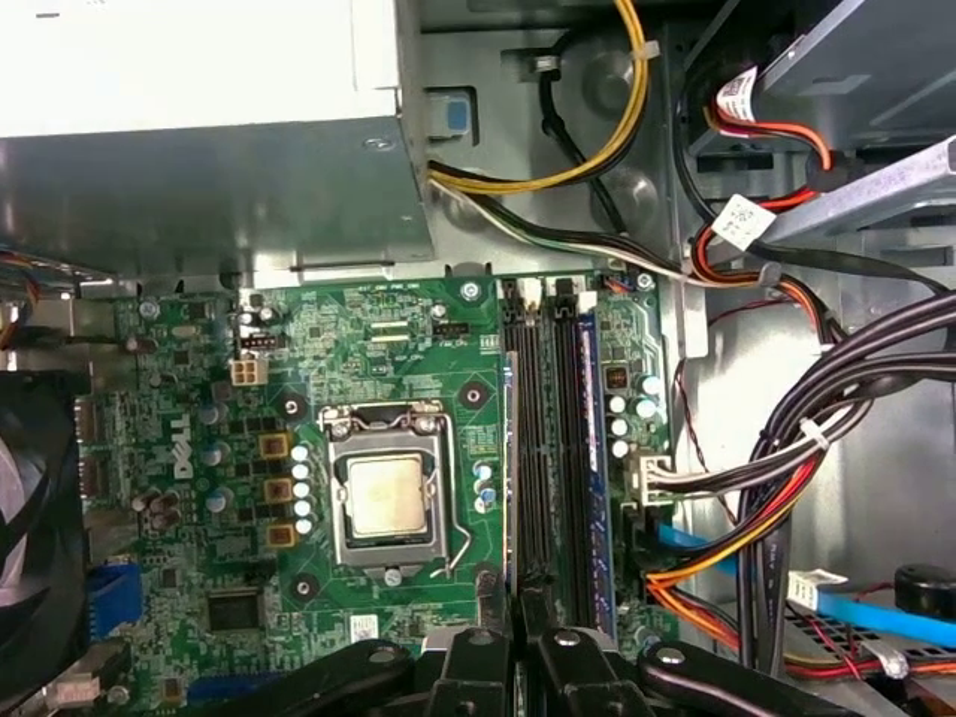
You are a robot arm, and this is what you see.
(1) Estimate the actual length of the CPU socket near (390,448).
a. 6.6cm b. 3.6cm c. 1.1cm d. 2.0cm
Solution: a
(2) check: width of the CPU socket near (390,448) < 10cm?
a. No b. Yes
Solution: b
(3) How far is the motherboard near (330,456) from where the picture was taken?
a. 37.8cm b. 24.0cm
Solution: b
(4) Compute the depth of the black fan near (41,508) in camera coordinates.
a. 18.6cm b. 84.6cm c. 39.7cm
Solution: a
